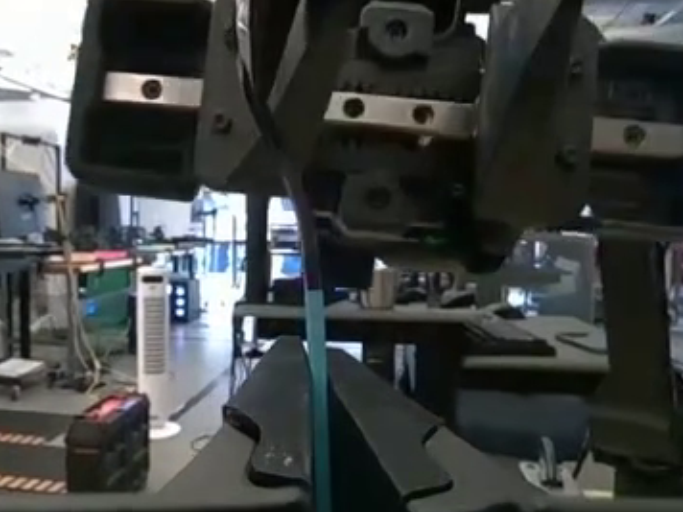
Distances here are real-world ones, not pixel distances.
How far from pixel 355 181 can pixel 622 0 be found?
466.9 cm

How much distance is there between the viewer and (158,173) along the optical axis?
0.188 meters

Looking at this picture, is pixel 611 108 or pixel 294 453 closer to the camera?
pixel 294 453

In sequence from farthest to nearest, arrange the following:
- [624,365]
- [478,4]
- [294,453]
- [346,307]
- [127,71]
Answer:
[346,307] > [624,365] > [478,4] > [127,71] > [294,453]

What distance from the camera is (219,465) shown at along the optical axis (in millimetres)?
63

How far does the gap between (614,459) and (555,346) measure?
68.0cm

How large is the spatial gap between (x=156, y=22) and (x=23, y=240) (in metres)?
3.891

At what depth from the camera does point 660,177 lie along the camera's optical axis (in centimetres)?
20.1

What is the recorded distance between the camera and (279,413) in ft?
0.253

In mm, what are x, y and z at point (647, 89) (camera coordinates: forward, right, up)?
(205, 93, 51)

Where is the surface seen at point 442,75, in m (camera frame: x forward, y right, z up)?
(0.203, 0.031, 0.057)

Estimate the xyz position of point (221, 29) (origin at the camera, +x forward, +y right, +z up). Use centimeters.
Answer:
(17.6, -3.5, 6.5)

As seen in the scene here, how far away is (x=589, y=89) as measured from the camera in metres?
0.176

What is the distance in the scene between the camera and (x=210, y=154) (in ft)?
0.569

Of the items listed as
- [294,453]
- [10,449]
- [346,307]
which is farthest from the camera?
[10,449]

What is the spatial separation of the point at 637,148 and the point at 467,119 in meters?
0.051

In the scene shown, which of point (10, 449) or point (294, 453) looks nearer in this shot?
point (294, 453)

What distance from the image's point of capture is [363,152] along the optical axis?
0.644ft

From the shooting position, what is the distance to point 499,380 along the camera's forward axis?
1.125 meters

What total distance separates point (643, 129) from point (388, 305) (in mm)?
990

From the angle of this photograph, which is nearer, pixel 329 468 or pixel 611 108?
pixel 329 468

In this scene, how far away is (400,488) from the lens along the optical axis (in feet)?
0.202

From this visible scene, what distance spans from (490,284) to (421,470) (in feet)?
8.296
